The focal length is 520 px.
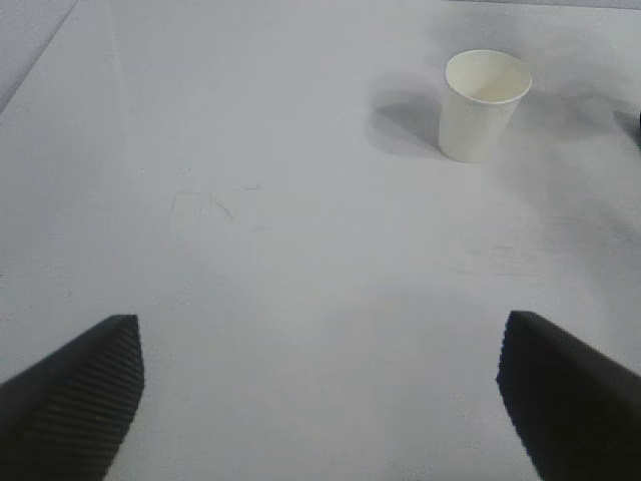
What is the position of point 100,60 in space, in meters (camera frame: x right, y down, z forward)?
(-0.256, -0.187, 0.589)

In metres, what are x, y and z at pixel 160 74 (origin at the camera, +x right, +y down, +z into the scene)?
(-0.184, -0.168, 0.576)

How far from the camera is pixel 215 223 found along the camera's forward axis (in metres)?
0.46

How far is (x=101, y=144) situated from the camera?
51.1 centimetres

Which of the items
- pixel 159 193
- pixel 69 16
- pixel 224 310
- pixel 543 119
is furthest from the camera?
pixel 69 16

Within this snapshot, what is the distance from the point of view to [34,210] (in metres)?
0.46

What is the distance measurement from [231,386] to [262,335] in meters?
0.04

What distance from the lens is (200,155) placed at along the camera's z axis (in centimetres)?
50.4

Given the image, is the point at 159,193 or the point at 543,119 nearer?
the point at 159,193

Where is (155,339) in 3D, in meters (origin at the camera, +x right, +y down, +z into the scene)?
(-0.128, 0.085, 0.389)

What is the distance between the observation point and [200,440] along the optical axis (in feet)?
1.14

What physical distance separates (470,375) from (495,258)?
109 mm

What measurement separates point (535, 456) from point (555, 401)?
17 millimetres

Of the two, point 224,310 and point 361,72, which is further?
point 361,72

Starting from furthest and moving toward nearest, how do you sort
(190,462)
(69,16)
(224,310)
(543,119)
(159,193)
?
(69,16)
(543,119)
(159,193)
(224,310)
(190,462)

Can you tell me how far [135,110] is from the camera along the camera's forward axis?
1.773ft

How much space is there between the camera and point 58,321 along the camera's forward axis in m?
0.40

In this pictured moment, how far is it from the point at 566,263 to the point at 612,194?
0.323 ft

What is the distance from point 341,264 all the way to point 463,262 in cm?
10.3

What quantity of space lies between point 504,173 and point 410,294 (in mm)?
168

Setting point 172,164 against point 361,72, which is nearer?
point 172,164

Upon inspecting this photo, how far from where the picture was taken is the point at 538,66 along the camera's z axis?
0.60 m

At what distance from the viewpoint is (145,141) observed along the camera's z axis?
51.4 cm
